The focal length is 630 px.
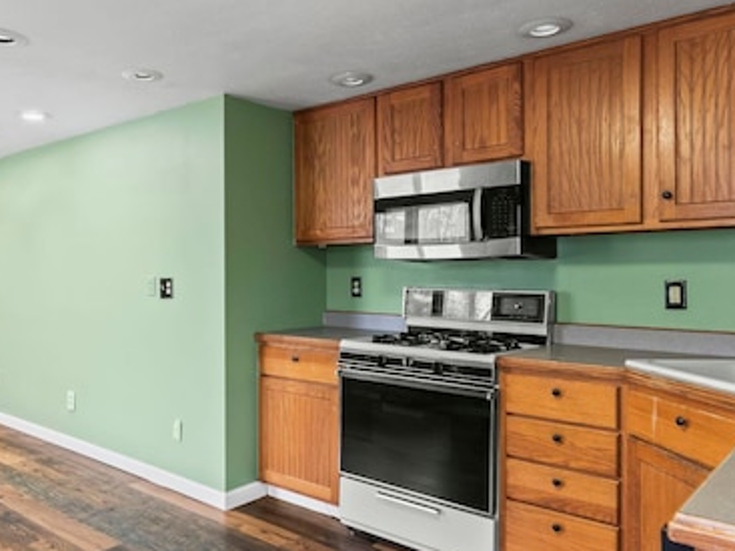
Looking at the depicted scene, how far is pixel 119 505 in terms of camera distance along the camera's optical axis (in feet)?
10.7

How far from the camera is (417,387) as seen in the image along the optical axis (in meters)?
2.88

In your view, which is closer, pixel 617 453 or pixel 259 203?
pixel 617 453

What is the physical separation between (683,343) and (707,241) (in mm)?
429

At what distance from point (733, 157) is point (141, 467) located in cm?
337

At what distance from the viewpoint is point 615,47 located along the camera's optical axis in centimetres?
271

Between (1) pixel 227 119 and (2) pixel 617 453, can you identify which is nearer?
(2) pixel 617 453

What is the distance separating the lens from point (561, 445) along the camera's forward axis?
2.60 m

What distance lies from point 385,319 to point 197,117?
157 cm

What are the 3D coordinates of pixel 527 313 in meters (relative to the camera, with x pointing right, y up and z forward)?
(0.74, -0.18, 3.18)

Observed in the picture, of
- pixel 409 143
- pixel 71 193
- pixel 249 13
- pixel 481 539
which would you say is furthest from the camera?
pixel 71 193

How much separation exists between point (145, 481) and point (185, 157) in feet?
6.41

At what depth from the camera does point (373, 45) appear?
8.80 feet

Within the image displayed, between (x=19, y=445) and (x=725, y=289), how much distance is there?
437cm

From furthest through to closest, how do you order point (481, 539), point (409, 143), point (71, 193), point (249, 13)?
point (71, 193), point (409, 143), point (481, 539), point (249, 13)

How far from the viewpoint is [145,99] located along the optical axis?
3.32 meters

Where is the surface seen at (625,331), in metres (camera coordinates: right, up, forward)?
(1.10, -0.24, 2.99)

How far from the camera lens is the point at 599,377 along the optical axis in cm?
252

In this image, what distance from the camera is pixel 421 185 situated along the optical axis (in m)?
3.18

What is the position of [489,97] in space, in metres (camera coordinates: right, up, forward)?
(0.54, 0.82, 3.02)

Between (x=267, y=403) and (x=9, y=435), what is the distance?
2.46m

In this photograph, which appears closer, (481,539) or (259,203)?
(481,539)

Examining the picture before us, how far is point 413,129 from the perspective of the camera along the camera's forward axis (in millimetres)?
3268
